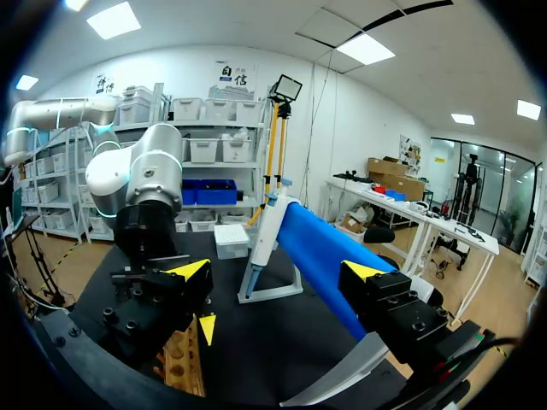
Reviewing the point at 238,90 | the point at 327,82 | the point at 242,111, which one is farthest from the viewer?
the point at 327,82

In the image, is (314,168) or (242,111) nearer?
(242,111)

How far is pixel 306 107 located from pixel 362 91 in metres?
1.361

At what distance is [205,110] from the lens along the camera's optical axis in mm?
1701

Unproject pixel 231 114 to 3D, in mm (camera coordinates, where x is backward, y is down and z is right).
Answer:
(-1714, -897, -487)

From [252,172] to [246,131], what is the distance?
831 mm

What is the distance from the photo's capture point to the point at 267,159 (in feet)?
6.333

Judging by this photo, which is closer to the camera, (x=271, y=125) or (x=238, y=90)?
(x=271, y=125)

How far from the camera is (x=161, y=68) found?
1.541 m

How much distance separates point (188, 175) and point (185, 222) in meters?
0.644

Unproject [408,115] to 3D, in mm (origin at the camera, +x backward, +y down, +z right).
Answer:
(-3250, -2104, 3294)

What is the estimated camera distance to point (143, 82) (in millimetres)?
1500

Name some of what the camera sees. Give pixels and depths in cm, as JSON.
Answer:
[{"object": "pipette", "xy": [270, 227], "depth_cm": 26.9}]

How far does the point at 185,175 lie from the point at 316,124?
200.1cm

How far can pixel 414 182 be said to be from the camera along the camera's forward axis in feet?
8.187

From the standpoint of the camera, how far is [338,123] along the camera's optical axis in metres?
2.638

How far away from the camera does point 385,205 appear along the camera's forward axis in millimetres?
1584

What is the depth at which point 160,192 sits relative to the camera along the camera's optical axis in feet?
0.691
